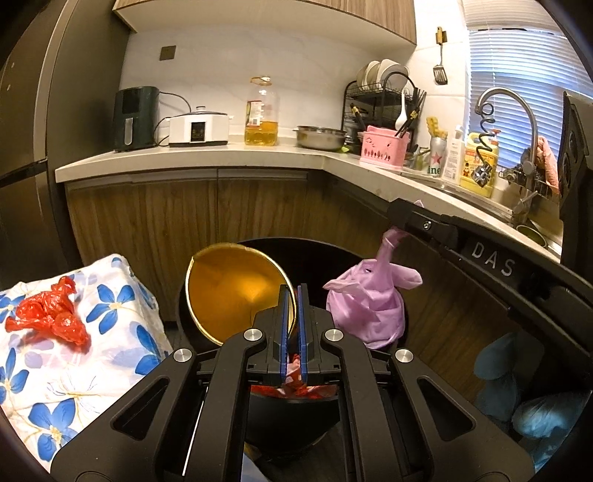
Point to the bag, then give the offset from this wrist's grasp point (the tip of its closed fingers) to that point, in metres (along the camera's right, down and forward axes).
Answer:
(367, 311), offset (0.051, 0.018, 0.016)

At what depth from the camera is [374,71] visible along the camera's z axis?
837 mm

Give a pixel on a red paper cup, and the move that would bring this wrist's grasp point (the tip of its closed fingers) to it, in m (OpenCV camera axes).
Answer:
(237, 293), offset (-0.040, 0.005, 0.021)

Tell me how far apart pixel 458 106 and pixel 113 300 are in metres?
1.26

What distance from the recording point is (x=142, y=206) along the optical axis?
2.030 feet

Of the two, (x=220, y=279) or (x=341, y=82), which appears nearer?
(x=220, y=279)

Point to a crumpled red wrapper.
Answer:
(47, 314)

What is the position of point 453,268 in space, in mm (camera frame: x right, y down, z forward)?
(258, 54, 297)

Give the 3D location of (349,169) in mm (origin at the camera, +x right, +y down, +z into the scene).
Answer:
(144, -172, 557)

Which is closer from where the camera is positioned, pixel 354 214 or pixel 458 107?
pixel 354 214

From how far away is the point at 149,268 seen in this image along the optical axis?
71.3cm

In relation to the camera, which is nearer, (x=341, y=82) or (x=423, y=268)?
(x=423, y=268)

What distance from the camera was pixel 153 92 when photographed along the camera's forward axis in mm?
745

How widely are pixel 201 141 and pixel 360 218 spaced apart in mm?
672

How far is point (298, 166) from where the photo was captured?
699 millimetres

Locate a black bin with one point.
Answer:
(333, 252)

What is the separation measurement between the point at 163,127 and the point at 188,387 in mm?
1210

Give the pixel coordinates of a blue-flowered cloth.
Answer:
(93, 370)

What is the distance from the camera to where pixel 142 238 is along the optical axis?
0.66 m

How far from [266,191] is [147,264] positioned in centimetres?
51.4

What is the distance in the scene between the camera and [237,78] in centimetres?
96.8

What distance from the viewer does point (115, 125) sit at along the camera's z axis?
26.57 inches
